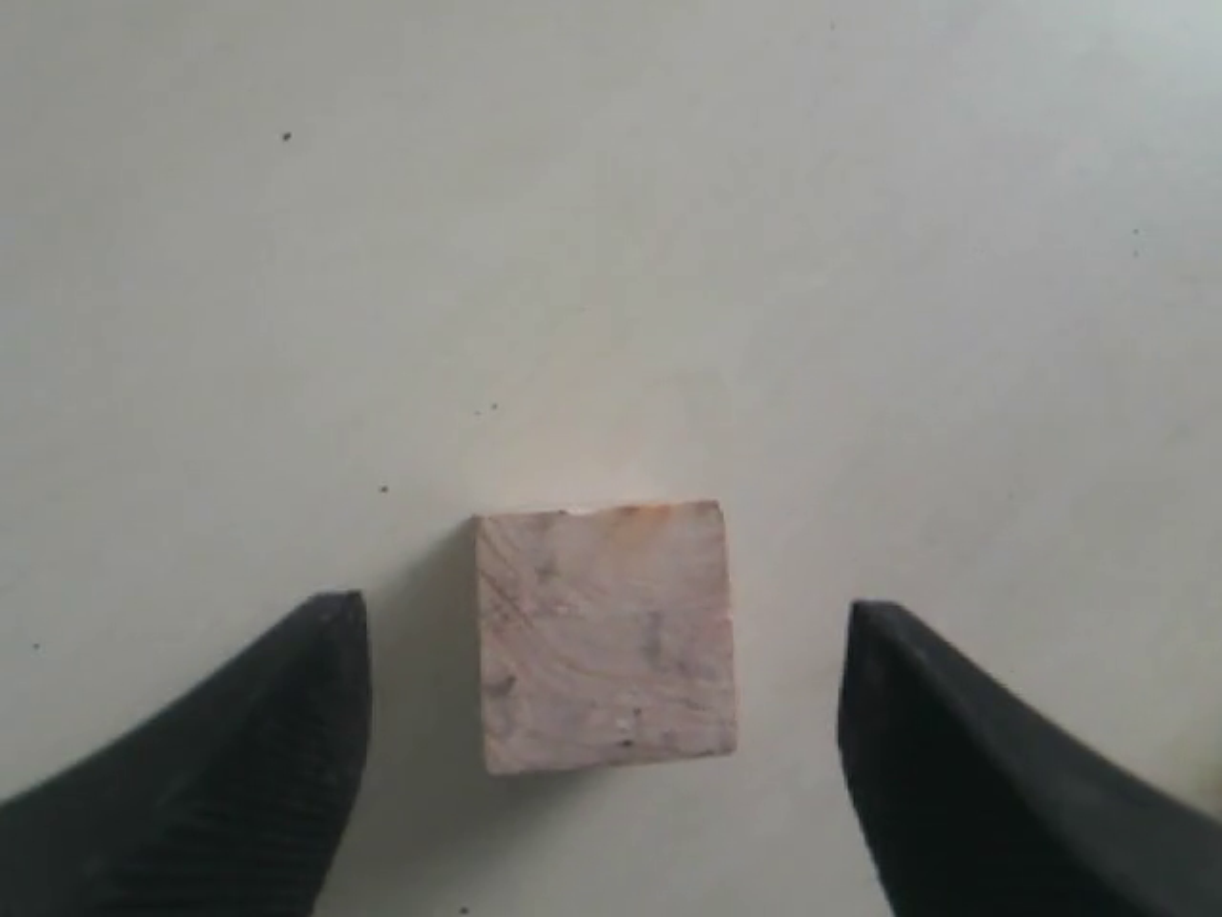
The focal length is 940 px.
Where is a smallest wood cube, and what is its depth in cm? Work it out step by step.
Position in the image: (604, 606)
Edges: (596, 510), (613, 763)
Size in pixels = √((613 − 596)² + (763 − 510)²) = 254 px
Real size ≈ 3.7 cm
Depth = focal length × real size ÷ size in pixels = 940 × 3.7 ÷ 254 = 13.7 cm
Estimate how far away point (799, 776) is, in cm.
18.8
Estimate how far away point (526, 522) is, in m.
0.143
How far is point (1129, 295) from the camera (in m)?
0.209
